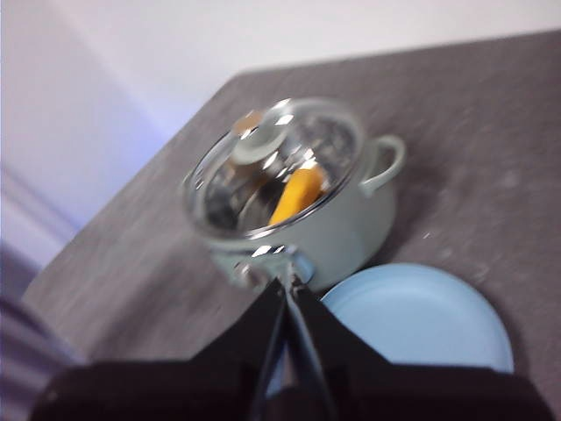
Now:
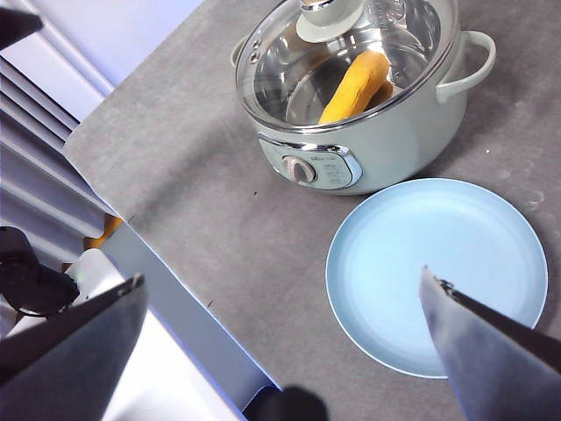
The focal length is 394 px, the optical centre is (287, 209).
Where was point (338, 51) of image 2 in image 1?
[278, 172]
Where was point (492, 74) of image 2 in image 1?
[415, 171]
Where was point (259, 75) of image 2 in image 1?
[209, 200]
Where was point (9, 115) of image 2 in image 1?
out of view
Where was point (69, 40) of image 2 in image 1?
[36, 198]
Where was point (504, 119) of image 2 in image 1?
[434, 206]
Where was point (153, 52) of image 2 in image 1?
[115, 196]
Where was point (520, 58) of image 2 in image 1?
[435, 155]
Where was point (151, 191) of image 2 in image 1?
[110, 327]
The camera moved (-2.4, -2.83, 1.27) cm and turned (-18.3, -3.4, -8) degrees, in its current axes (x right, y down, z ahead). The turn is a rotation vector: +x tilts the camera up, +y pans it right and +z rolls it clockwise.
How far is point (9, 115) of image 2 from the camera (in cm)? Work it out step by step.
In image 1: out of view, so can't triangulate
Estimated depth ~ 133.8 cm
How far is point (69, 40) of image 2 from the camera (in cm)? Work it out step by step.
In image 1: (36, 198)
Lens distortion: small
With the camera's turn undone = (36, 198) rotated by (18.3, 3.4, 8) degrees = (63, 34)
Parallax in x = 63 - 69 = -6 px, too small to triangulate
Estimated depth ~ 127.6 cm
